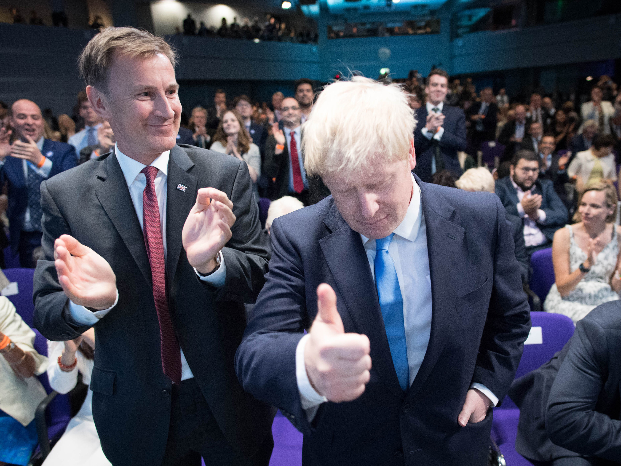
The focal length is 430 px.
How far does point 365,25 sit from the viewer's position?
17137 mm

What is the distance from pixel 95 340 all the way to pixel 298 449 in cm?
112

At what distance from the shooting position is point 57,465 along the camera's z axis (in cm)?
178

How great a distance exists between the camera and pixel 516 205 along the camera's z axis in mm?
3679

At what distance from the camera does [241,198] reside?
1.20m

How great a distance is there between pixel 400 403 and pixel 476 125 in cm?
793

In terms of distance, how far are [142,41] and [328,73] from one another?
684 inches

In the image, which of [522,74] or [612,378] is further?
[522,74]

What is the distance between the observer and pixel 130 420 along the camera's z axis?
3.80ft

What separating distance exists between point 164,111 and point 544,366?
167cm

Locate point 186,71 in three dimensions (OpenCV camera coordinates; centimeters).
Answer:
(-367, -477, 1256)

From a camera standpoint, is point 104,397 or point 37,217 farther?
point 37,217

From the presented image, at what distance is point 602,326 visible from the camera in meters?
1.44

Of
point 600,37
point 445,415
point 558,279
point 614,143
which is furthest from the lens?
point 600,37

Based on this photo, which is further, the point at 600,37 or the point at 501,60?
the point at 501,60

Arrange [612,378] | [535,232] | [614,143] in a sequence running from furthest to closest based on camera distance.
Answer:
[614,143] → [535,232] → [612,378]

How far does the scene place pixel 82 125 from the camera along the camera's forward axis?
697 centimetres

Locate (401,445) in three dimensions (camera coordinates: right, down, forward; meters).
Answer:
(0.22, 0.50, 1.03)

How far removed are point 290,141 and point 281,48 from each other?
12.4 metres

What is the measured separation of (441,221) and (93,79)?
3.08 feet

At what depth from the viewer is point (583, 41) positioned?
40.6 ft

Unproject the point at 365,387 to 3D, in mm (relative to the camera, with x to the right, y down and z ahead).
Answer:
(126, 354, 991)

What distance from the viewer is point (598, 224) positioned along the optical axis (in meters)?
2.90
